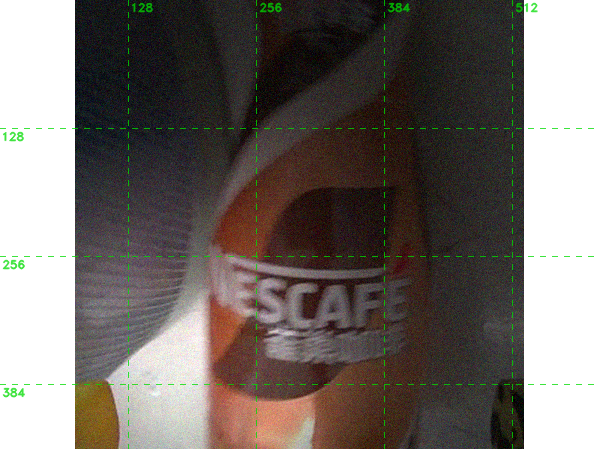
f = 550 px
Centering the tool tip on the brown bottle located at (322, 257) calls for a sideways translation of 0.4 centimeters to the right.
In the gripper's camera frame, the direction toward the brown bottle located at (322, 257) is up.
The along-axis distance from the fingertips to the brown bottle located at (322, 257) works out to 2.9 centimeters.
